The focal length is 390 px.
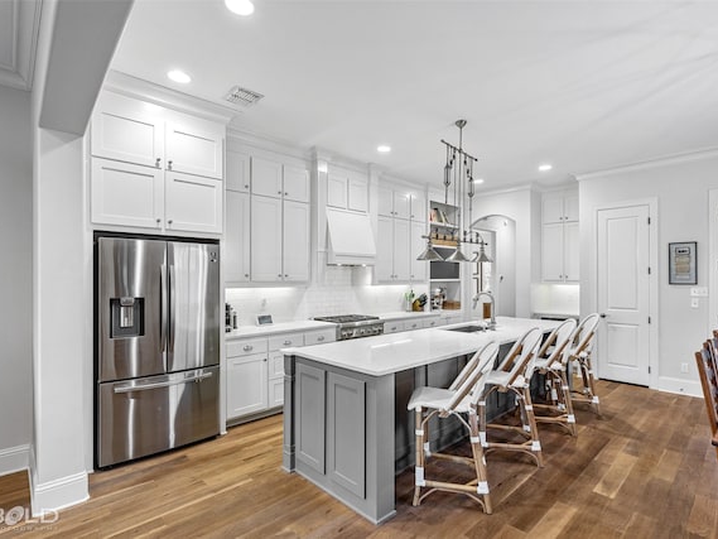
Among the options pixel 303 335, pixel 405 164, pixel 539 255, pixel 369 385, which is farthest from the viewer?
pixel 539 255

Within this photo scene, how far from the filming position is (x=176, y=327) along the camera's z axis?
3.22 metres

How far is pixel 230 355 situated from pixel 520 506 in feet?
8.49

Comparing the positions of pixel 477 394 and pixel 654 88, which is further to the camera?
pixel 654 88

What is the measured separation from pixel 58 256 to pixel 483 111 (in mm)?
3402

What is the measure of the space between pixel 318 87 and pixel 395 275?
3.14 metres

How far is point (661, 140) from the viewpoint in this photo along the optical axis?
4.07 metres

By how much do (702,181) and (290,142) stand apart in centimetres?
481

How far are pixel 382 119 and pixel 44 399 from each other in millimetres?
3323

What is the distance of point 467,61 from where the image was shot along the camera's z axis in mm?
2655

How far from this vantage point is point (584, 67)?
2680 millimetres

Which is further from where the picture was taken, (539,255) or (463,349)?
(539,255)

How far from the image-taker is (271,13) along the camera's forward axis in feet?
7.30

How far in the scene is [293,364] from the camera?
2848mm

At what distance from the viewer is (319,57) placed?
105 inches

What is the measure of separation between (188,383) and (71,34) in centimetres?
251

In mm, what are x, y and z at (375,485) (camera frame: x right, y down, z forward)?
(96, 1235, 2230)

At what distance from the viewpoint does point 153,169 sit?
3.19m

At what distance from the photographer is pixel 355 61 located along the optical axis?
271 centimetres

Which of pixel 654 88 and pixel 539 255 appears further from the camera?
pixel 539 255

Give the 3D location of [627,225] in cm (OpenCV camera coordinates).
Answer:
(353, -58, 497)

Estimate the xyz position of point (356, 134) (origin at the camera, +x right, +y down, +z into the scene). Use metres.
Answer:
(-0.02, -1.43, 4.15)

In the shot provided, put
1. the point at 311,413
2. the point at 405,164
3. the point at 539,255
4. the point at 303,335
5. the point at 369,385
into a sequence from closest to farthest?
1. the point at 369,385
2. the point at 311,413
3. the point at 303,335
4. the point at 405,164
5. the point at 539,255
